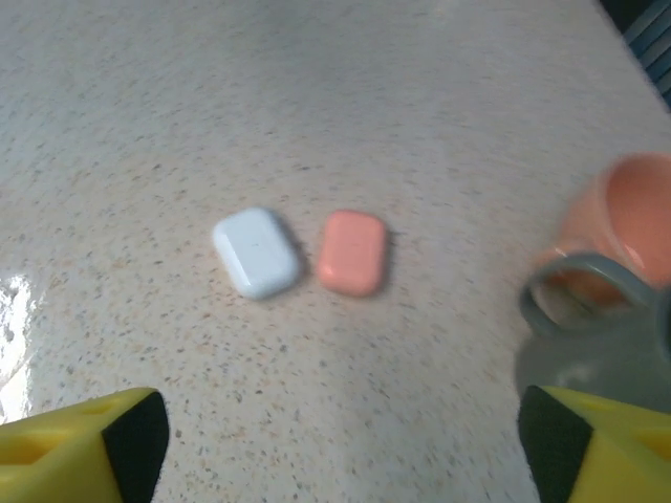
- camera depth of the spot at pixel <541, 478>: 84 mm
- Euclidean the spot at pixel <186, 153>–the spot at pixel <230, 296>: 114 mm
- measured depth of the spot at pixel <640, 49>: 453 mm
- the spot at pixel <280, 109>-the spot at pixel <230, 296> closer to camera: the spot at pixel <230, 296>
- the spot at pixel <84, 131> camera range: 288 mm
- the spot at pixel <218, 430> depth: 231 mm
